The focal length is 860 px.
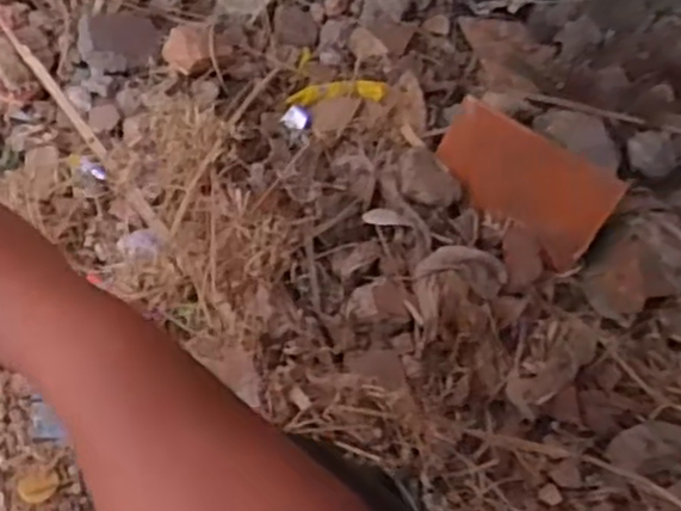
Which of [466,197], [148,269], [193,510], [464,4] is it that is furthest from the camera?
[464,4]

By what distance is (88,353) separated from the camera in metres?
0.377

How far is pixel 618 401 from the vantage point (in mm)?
934

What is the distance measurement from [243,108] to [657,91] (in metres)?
0.581

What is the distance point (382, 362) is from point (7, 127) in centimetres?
51.2

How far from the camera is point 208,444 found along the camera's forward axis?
1.196ft

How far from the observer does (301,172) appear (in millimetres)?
1000

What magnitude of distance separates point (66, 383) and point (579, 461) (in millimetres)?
655

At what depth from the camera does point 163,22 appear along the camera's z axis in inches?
43.14

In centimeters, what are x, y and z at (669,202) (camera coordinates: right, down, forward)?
(39.4, -6.5, 105.6)

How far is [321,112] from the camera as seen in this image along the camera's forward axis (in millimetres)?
1060

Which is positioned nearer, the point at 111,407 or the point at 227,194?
the point at 111,407

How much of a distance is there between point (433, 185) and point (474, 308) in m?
0.153

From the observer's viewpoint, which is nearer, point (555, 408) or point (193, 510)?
point (193, 510)

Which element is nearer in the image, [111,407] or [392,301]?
[111,407]

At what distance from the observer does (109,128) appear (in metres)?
0.978

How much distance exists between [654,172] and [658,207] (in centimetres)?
10.5

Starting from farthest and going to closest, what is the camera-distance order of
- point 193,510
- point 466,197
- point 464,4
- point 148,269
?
point 464,4, point 466,197, point 148,269, point 193,510

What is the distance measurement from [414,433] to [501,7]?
2.123 feet

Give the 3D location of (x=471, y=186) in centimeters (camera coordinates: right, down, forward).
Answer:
(16.1, -8.5, 107.1)

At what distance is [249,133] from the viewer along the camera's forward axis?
999 mm

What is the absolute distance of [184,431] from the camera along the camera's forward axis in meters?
0.367

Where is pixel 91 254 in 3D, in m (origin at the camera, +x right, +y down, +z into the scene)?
(-0.274, -0.001, 0.925)
